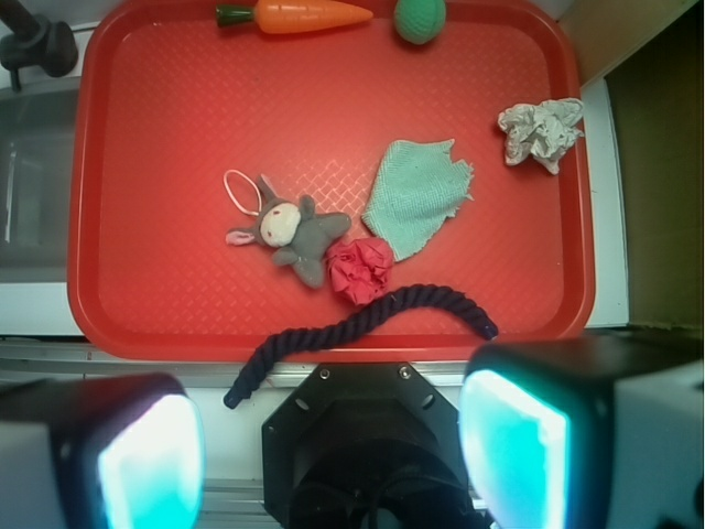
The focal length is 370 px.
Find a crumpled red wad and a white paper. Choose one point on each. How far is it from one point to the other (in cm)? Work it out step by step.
Crumpled red wad: pixel (359, 268), depth ≈ 25.3 cm
White paper: pixel (541, 129), depth ≈ 25.9 cm
Gap across the image ≈ 17.0 cm
Depth gap = 25.9 - 25.3 = 0.6 cm
Total distance = √(gap across the image² + depth gap²) = √(17.0² + 0.6²) = 17.0 cm
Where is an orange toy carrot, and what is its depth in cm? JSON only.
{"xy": [296, 17], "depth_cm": 28.9}
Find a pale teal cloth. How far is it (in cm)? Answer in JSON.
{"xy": [416, 196], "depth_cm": 27.1}
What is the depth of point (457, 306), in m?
0.276
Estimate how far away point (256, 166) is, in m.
0.292
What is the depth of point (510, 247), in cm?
29.5
